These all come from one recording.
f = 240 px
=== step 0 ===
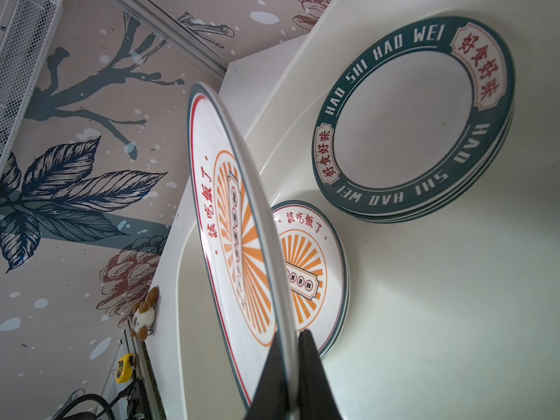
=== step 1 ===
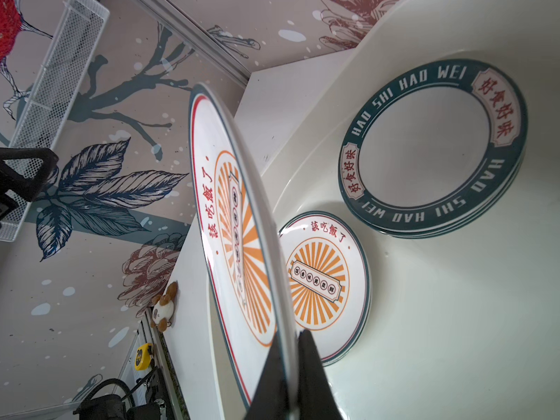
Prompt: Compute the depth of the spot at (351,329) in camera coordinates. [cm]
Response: 25.7 centimetres

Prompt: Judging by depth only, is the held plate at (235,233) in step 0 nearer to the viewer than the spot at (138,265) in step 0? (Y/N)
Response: Y

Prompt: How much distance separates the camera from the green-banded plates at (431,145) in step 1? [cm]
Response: 24.1 centimetres

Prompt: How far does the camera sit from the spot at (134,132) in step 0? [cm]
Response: 62.2 centimetres

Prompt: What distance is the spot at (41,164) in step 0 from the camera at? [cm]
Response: 54.2 centimetres

